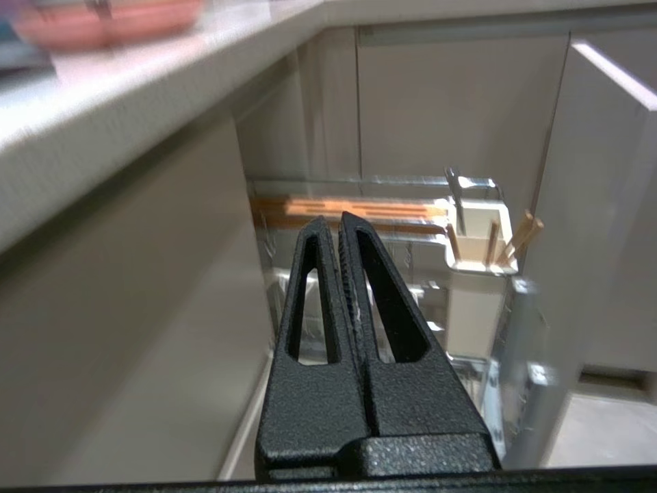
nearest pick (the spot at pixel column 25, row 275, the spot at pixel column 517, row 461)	spot at pixel column 25, row 275
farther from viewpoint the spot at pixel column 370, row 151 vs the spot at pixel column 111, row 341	spot at pixel column 370, row 151
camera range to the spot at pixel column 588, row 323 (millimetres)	496
